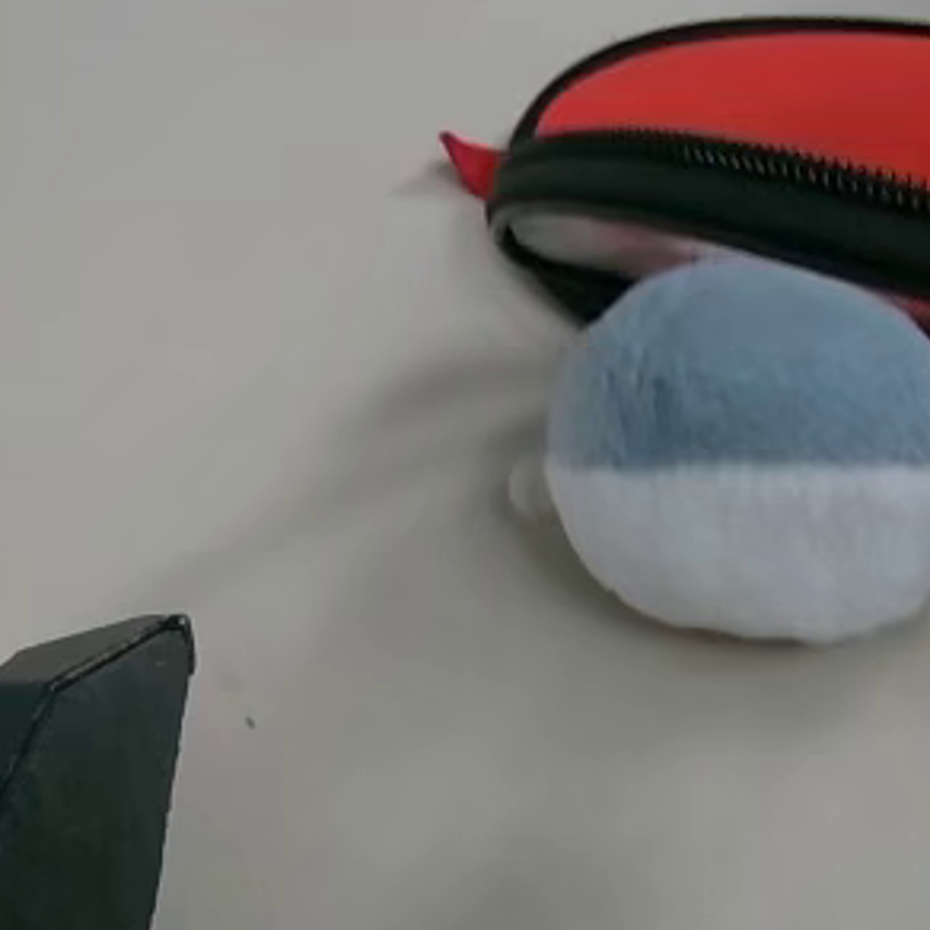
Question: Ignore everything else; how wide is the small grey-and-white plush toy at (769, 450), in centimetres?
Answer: Roughly 6.2 cm

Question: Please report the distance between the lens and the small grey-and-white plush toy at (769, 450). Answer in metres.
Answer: Roughly 0.188 m

